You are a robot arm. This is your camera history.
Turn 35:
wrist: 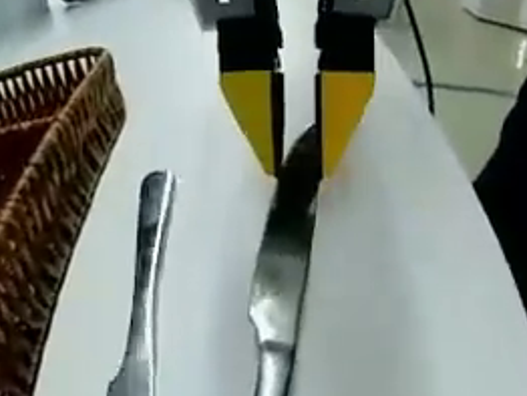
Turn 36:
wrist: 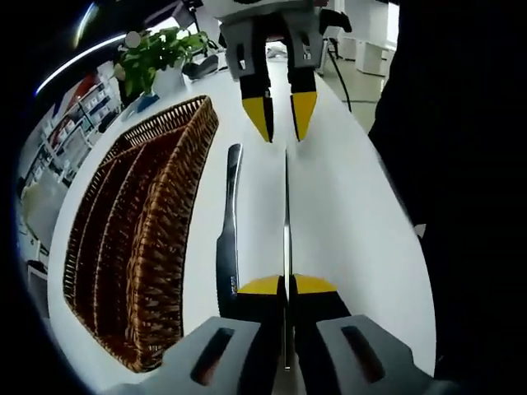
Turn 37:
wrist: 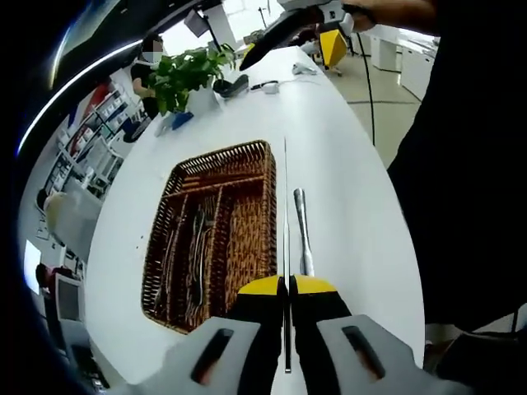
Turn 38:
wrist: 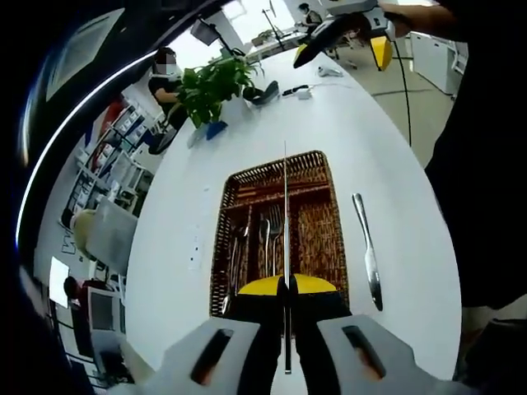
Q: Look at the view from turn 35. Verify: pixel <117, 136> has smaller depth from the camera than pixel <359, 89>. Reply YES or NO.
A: NO
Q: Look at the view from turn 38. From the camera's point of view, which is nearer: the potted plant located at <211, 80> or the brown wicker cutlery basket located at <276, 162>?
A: brown wicker cutlery basket
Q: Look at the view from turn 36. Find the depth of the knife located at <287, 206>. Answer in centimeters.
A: 15.5
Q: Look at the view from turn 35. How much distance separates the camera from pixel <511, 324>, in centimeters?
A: 15.8
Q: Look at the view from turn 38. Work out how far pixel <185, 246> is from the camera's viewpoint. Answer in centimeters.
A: 45.6
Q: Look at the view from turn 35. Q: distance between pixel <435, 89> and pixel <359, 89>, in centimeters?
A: 190.2
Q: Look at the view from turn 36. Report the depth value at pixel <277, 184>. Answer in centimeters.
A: 17.0
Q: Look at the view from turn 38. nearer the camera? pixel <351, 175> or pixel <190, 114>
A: pixel <351, 175>
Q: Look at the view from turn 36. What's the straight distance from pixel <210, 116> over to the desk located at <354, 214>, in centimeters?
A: 23.5
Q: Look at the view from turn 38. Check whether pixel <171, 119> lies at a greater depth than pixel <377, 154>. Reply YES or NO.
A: YES
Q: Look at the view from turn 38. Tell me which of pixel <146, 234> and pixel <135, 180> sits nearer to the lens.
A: pixel <146, 234>
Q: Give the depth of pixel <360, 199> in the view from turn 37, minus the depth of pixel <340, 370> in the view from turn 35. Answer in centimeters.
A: 12.6
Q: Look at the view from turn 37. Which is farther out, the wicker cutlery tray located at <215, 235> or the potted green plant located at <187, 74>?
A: potted green plant
